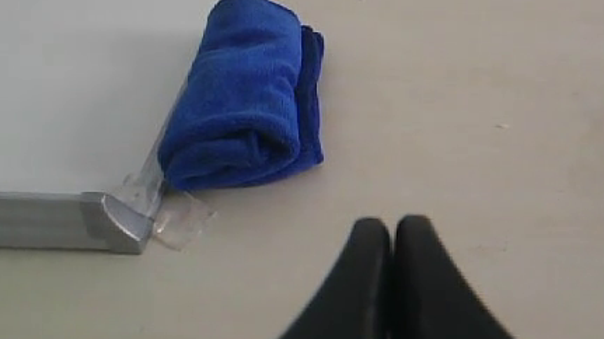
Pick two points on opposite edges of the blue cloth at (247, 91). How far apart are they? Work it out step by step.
Physical size ≈ 7.7 cm
Endpoints: (184, 91), (316, 91)
Size in pixels = 316 - 184 = 132 px
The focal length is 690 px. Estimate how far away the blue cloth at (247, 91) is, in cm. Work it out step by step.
Depth = focal length × physical size / size in pixels = 690 × 7.7 / 132 = 40.2 cm
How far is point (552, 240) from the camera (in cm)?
35.6
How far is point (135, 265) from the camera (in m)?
0.339
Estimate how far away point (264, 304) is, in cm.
32.1
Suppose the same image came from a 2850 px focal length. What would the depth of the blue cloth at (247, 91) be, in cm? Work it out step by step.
Depth = focal length × physical size / size in pixels = 2850 × 7.7 / 132 = 166.2 cm
